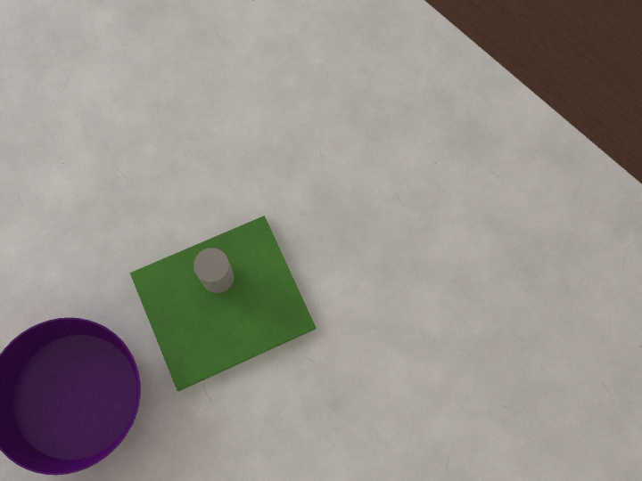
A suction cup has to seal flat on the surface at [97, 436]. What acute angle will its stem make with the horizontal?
about 90 deg
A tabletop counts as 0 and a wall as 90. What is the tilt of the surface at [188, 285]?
about 0 deg
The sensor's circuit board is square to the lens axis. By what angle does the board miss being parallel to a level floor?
about 15 deg
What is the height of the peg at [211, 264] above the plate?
about 4.9 cm
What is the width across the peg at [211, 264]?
about 2.8 cm
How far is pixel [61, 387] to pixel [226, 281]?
about 16.4 cm
